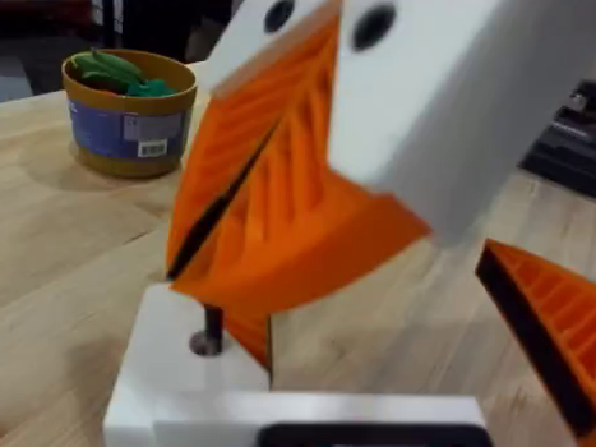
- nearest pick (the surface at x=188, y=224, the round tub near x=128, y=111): The surface at x=188, y=224.
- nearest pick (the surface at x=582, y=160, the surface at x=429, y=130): The surface at x=429, y=130.
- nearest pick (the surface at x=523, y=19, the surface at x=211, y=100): The surface at x=523, y=19.
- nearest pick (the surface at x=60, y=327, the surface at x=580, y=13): The surface at x=580, y=13.
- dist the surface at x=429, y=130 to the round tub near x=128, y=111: 0.40 m.
